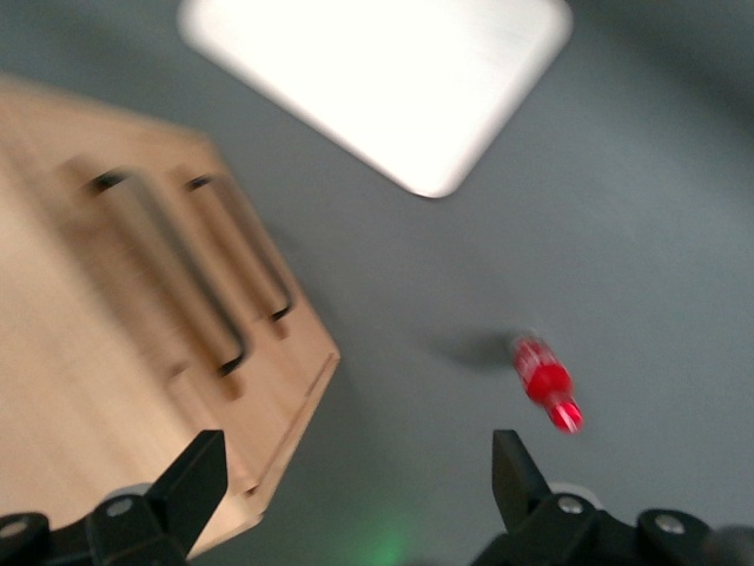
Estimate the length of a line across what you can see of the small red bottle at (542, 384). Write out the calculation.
Real size: about 5.5 cm
Opposite edges: (526, 393), (569, 372)
Size in pixels = sqrt((569 - 526)^2 + (393 - 372)^2) = 48 px
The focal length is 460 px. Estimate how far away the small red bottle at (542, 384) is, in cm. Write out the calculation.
Distance = focal length * real size / size in pixels = 460 * 5.5 / 48 = 52.7 cm
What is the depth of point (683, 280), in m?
0.570
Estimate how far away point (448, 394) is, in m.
0.628
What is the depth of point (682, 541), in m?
0.084
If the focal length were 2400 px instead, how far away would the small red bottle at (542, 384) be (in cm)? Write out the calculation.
Distance = focal length * real size / size in pixels = 2400 * 5.5 / 48 = 275.0 cm
